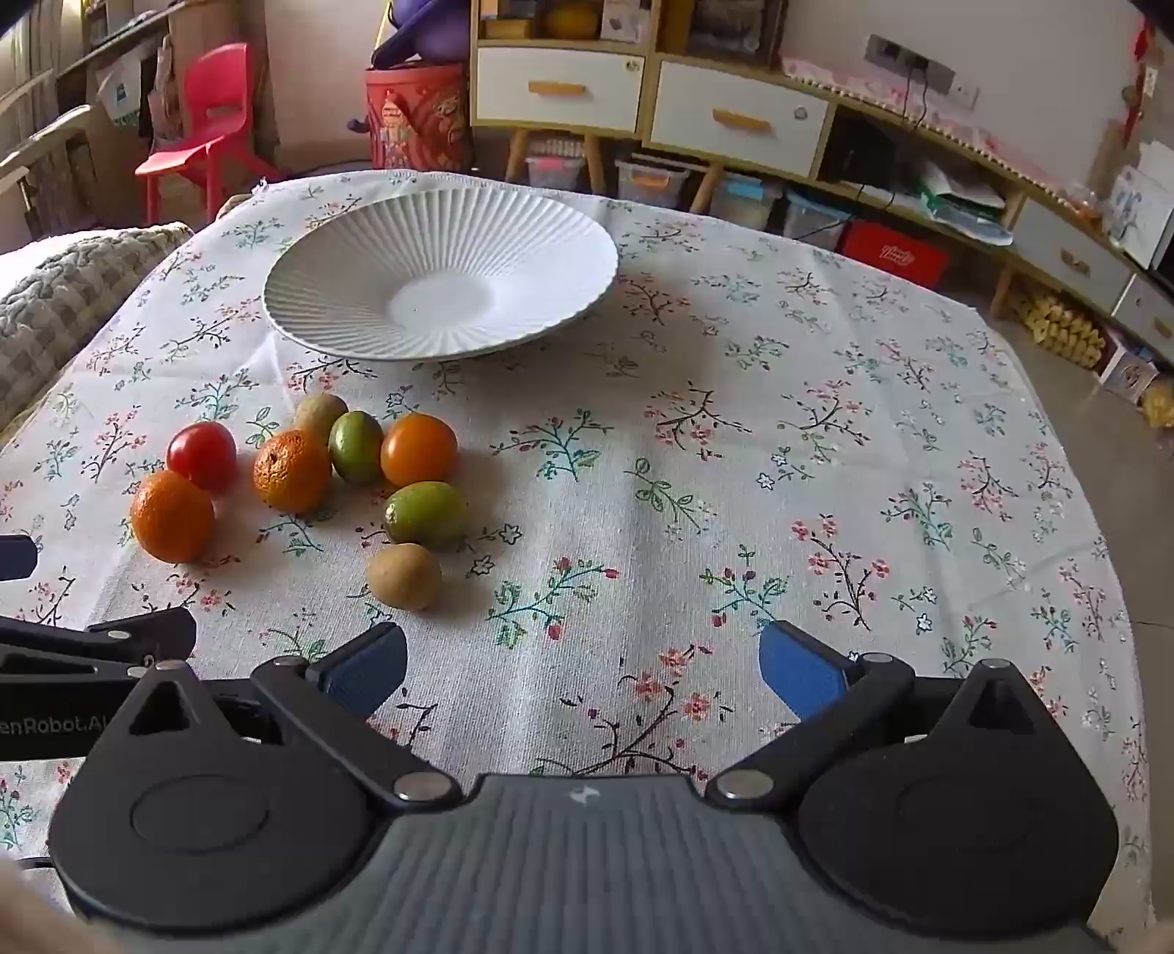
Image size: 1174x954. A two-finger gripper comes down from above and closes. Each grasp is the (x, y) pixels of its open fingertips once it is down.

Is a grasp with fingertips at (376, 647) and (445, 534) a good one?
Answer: No

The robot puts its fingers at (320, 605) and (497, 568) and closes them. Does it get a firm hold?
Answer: Yes

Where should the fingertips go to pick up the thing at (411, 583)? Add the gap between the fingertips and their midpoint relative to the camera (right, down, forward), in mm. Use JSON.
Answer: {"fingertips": [[330, 592], [485, 572]], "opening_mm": 62, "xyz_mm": [-67, 32, 199]}

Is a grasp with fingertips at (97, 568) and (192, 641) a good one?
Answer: No

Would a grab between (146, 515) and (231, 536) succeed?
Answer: Yes

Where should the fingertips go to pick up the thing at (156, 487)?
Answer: [[123, 541], [249, 527]]

